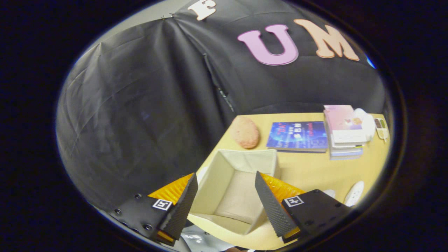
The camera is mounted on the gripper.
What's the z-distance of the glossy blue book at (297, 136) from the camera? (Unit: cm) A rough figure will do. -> about 42cm
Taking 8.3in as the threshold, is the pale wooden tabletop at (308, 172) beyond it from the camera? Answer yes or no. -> yes
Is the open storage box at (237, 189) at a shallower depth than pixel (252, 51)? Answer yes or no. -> yes
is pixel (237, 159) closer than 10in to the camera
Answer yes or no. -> no
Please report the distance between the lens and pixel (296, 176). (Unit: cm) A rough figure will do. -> about 33cm
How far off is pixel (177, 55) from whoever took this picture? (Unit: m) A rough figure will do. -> about 0.60m
